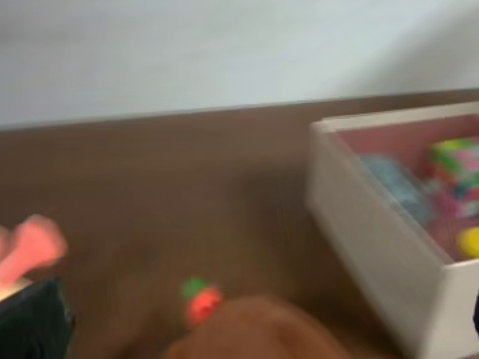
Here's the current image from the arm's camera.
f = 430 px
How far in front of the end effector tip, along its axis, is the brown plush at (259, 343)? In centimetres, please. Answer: 6.1 cm
